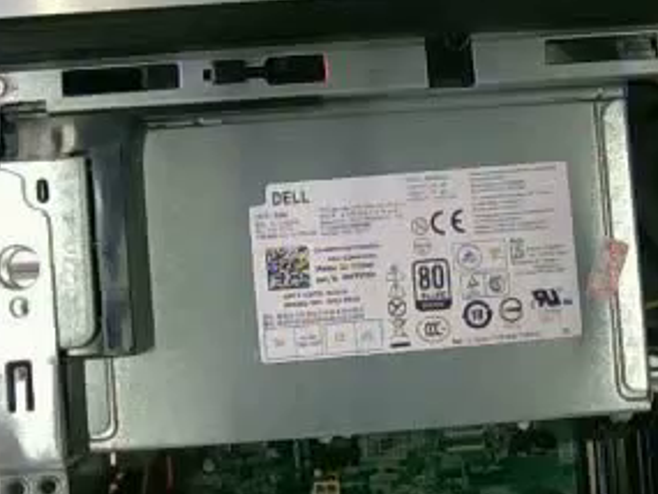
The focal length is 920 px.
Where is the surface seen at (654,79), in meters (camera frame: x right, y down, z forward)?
(0.078, -0.040, 0.221)

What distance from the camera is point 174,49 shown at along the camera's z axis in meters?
0.21

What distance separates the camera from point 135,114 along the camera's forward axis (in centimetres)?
21.3

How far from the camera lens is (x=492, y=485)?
362mm

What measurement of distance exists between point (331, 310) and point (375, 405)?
0.03 metres

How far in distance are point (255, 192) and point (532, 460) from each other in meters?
0.20

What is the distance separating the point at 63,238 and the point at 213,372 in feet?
0.15

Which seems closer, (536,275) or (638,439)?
(536,275)

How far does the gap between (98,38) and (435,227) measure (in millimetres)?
90

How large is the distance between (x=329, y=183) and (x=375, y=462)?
0.569ft

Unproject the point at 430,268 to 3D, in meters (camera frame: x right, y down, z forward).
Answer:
(0.024, 0.005, 0.221)

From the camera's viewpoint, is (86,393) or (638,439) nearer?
(86,393)

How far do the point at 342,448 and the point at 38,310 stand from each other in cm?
18.3

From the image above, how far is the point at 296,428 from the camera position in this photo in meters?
0.22

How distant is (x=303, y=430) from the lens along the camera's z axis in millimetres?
219

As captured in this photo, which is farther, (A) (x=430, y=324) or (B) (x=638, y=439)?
(B) (x=638, y=439)

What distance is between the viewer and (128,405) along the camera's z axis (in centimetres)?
21.6

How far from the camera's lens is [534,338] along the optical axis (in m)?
0.22

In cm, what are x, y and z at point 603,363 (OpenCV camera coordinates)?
(6.6, 2.8, 22.2)

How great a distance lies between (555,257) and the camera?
8.76 inches

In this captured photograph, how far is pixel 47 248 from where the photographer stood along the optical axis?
0.668 ft
